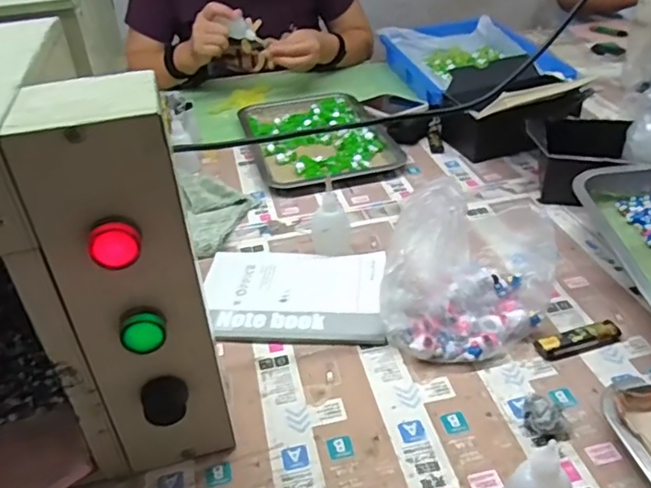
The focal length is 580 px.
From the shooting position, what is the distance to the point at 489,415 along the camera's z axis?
47.1 centimetres

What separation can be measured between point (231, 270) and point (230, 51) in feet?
2.142

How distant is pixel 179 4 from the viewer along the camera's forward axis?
1.093 m

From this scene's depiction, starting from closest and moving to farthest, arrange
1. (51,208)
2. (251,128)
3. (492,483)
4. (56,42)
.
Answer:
(51,208), (492,483), (56,42), (251,128)

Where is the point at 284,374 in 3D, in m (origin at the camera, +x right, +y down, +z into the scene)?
(-0.037, 0.117, 0.517)

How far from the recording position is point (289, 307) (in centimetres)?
57.9

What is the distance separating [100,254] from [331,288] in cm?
31.0

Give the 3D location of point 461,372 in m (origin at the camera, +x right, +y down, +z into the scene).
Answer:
(0.120, 0.114, 0.511)

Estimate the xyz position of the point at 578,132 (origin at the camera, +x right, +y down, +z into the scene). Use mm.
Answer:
(323, -143, 738)

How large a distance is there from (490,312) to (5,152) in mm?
417

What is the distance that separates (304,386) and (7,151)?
0.308 metres

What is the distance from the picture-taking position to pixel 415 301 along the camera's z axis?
1.773 feet

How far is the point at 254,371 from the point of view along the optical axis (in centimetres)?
52.2

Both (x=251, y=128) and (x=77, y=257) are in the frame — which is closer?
(x=77, y=257)

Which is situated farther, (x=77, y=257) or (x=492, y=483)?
(x=492, y=483)

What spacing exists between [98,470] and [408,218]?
343mm

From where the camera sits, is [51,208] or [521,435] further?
[521,435]

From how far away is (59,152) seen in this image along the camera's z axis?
0.301 metres

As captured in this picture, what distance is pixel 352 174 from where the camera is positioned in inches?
31.92

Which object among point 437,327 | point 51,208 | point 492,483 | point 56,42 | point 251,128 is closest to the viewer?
point 51,208

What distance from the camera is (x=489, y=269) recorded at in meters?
0.585

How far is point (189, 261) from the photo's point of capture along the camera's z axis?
355 millimetres

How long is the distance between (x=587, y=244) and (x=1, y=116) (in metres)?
0.586
